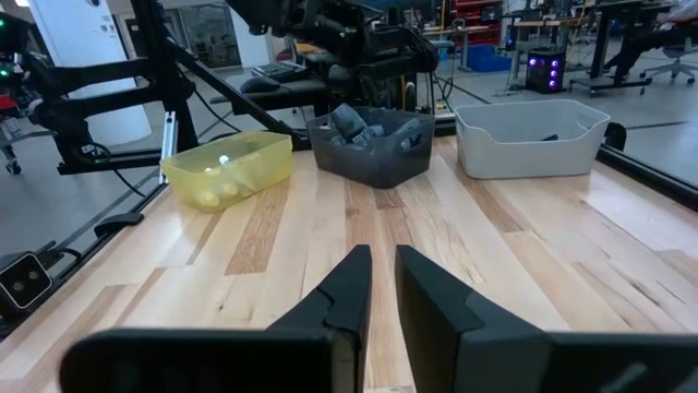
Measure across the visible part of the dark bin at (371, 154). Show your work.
Actual span ≈ 20.2 cm
Edges: (310, 140), (429, 154)
Span in pixels = √((429 - 310)² + (154 - 140)²) = 120 px
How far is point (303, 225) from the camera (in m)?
0.465
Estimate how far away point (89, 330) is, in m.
0.327
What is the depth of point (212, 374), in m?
0.036
